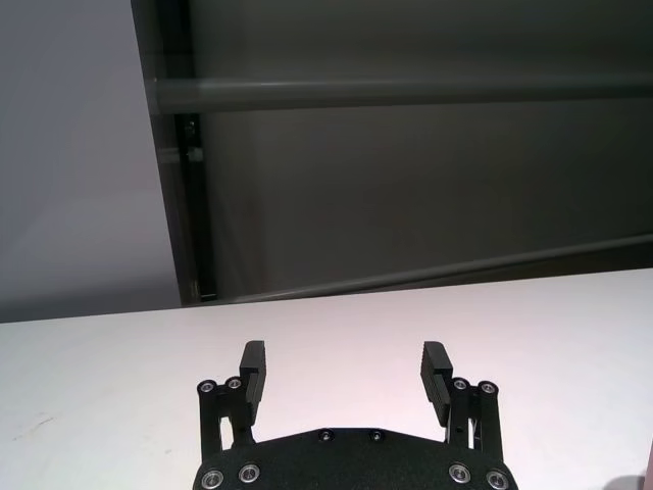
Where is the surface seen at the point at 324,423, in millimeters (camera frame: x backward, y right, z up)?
(-279, 1, -125)

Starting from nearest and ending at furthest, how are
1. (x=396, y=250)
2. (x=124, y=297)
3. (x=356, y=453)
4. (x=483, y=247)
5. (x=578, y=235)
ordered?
(x=356, y=453) → (x=124, y=297) → (x=396, y=250) → (x=483, y=247) → (x=578, y=235)

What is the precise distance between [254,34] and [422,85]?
337mm

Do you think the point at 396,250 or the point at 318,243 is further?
the point at 396,250

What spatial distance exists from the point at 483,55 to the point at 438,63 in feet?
0.367

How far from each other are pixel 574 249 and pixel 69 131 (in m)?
0.982

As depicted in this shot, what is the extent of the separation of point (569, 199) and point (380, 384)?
1.022 m

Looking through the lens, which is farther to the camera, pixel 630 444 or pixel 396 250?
pixel 396 250

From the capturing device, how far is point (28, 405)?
0.298m

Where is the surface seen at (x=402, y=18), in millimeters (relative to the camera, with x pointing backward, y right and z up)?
(-815, 163, 463)

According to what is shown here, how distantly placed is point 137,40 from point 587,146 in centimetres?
109.3

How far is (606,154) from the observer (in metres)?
1.067

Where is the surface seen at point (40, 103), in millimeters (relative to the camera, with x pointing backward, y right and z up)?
(-390, -279, 139)

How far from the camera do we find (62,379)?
1.074 feet

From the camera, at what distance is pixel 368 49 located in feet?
2.682

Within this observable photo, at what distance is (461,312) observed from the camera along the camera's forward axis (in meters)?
0.420

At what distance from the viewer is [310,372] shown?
33.3cm

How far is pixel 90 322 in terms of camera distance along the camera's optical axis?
413mm

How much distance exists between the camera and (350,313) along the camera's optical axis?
0.422m

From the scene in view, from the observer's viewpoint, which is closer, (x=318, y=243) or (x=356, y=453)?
(x=356, y=453)

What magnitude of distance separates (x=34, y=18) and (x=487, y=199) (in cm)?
94.3

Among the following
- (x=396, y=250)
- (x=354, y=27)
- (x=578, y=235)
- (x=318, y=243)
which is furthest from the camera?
(x=578, y=235)

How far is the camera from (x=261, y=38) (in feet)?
2.472
